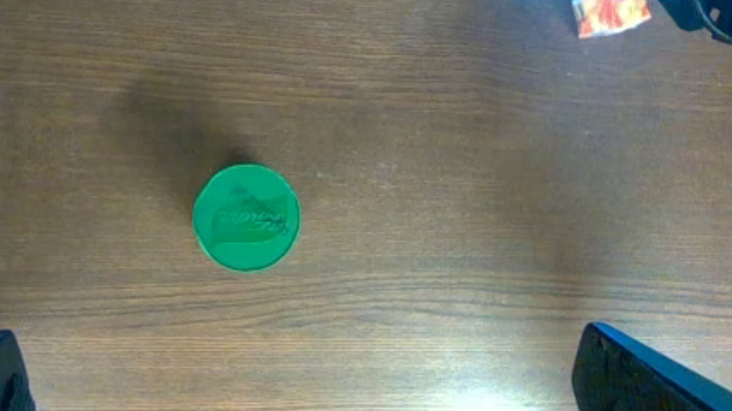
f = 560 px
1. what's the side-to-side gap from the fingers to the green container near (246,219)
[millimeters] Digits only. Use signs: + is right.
-35
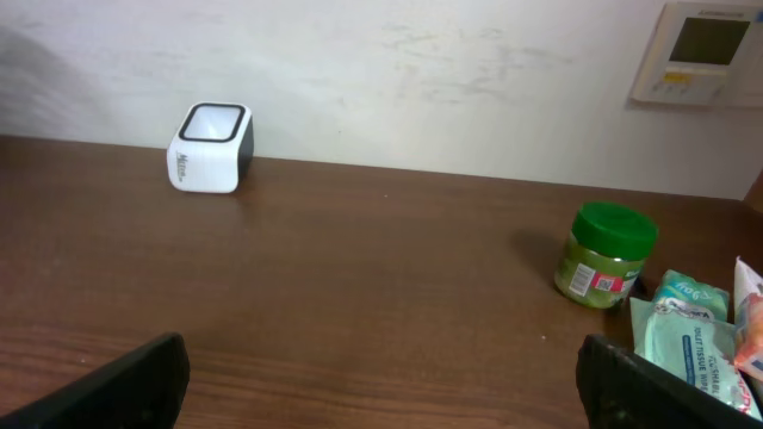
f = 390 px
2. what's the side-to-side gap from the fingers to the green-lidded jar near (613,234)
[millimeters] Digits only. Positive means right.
+203
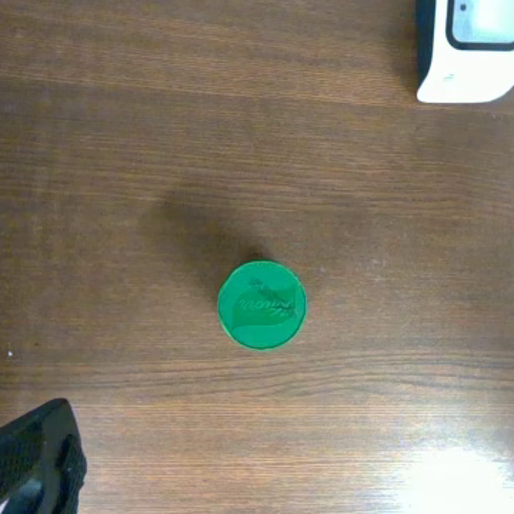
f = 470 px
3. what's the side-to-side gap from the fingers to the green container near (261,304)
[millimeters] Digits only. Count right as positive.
-35
